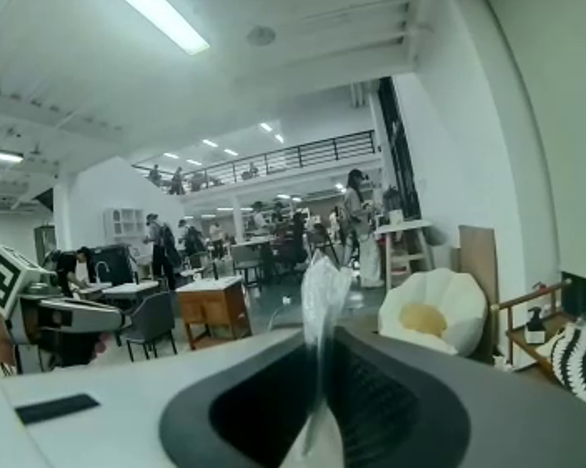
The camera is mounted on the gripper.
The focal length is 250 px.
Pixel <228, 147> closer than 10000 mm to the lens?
yes
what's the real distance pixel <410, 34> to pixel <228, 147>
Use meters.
3.450 m
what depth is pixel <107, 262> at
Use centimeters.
378.2 cm
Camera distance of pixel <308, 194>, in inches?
171.3 in
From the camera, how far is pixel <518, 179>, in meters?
1.003 m
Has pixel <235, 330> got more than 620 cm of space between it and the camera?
no
